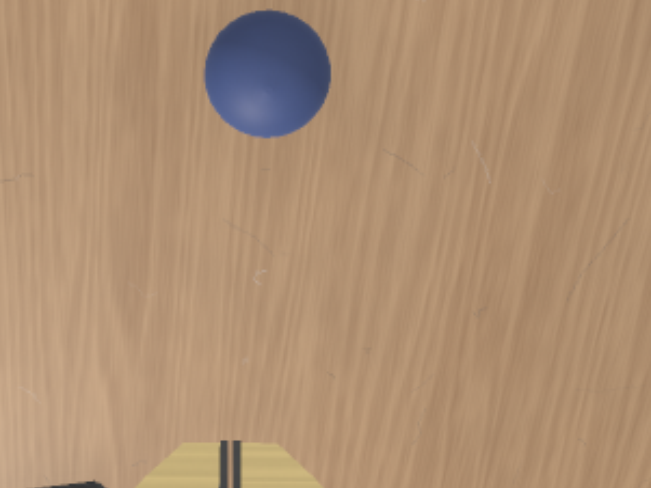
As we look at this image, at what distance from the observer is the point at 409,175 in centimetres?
34.7

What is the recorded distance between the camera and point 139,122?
12.99 inches

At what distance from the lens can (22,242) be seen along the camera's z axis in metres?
0.346

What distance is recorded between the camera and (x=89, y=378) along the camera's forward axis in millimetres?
373

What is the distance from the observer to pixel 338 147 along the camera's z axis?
34.0 cm

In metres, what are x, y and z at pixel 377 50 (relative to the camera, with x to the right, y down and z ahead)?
(0.018, -0.070, 0.326)

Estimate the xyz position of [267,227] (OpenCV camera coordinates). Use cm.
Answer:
(-2.3, -0.6, 35.1)

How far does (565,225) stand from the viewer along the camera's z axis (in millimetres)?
360

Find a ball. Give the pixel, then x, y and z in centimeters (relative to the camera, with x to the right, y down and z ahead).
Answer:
[267, 74], at (-1.8, -5.4, 28.4)

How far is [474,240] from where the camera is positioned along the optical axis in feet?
1.181

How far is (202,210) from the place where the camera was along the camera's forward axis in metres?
0.346
